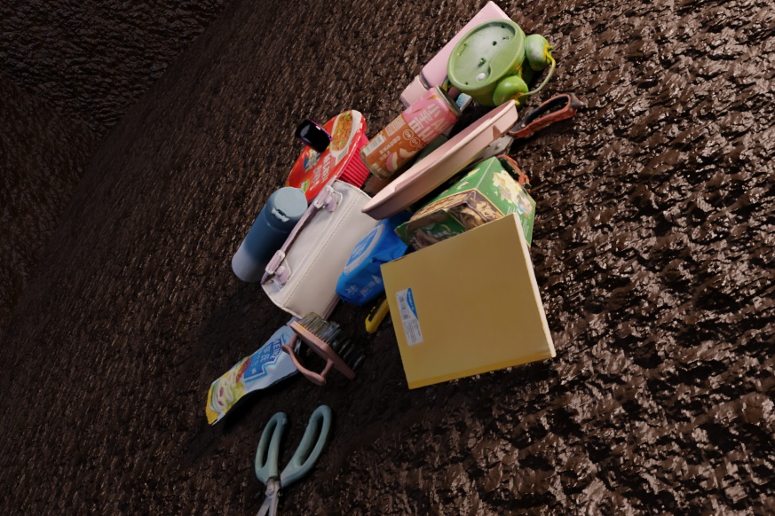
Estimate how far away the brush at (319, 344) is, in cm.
104.7
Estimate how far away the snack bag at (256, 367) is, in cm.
116.8
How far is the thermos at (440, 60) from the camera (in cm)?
121.9
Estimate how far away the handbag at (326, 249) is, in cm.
117.6
